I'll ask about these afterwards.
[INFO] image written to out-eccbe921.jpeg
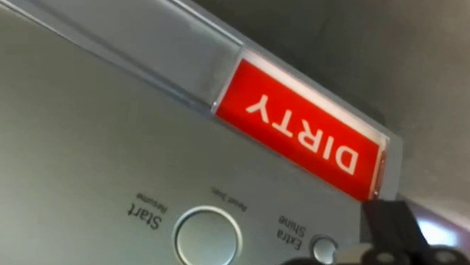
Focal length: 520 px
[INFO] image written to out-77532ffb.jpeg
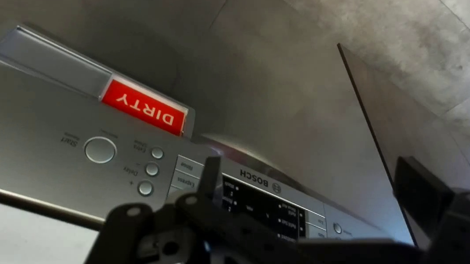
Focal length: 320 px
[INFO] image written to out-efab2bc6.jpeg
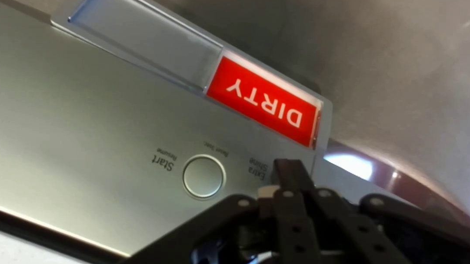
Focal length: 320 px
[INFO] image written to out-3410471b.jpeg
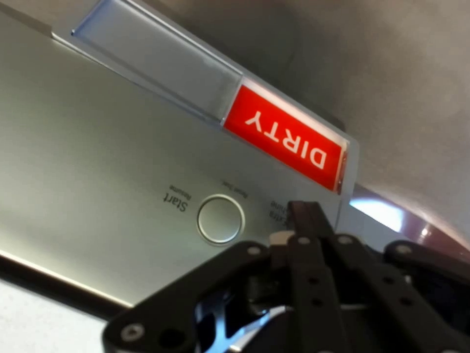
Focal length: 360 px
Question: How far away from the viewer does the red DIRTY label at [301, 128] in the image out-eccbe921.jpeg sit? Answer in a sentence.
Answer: The distance between the lens and the red DIRTY label at [301, 128] in the image out-eccbe921.jpeg is 223 mm.

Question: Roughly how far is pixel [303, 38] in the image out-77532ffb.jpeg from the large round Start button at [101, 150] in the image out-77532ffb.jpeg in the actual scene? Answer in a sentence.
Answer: As the crow flies, pixel [303, 38] in the image out-77532ffb.jpeg to the large round Start button at [101, 150] in the image out-77532ffb.jpeg is 579 mm.

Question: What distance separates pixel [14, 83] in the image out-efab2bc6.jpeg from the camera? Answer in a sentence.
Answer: Pixel [14, 83] in the image out-efab2bc6.jpeg sits 151 mm from the camera.

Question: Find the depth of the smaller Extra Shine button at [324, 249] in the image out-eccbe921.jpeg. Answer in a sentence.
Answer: The smaller Extra Shine button at [324, 249] in the image out-eccbe921.jpeg sits 189 mm from the camera.

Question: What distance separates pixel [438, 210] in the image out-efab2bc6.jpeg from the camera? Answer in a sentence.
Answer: Relative to the camera, pixel [438, 210] in the image out-efab2bc6.jpeg sits at a depth of 230 mm.

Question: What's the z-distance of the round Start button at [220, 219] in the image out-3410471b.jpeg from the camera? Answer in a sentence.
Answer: The depth of the round Start button at [220, 219] in the image out-3410471b.jpeg is 164 mm.

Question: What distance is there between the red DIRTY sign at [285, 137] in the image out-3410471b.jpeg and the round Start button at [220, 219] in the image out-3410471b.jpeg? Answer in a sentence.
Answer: The Euclidean distance from the red DIRTY sign at [285, 137] in the image out-3410471b.jpeg to the round Start button at [220, 219] in the image out-3410471b.jpeg measures 71 mm.

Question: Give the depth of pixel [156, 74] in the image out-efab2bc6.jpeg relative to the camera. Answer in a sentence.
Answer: The z-distance from the camera to pixel [156, 74] in the image out-efab2bc6.jpeg is 179 mm.

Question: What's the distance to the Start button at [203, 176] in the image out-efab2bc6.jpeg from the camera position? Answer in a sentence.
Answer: Along the camera's viewing axis, the Start button at [203, 176] in the image out-efab2bc6.jpeg is 164 mm out.

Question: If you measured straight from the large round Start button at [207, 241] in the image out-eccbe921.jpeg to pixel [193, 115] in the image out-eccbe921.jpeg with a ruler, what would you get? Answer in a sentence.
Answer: distance from the large round Start button at [207, 241] in the image out-eccbe921.jpeg to pixel [193, 115] in the image out-eccbe921.jpeg is roughly 47 mm

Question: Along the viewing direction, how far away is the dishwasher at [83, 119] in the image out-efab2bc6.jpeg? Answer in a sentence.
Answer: Looking through the camera, the dishwasher at [83, 119] in the image out-efab2bc6.jpeg is about 155 mm away.

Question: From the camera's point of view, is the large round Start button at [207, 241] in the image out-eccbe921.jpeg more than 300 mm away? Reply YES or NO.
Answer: NO

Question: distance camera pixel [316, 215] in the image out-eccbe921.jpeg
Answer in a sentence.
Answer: Pixel [316, 215] in the image out-eccbe921.jpeg sits 195 mm from the camera.

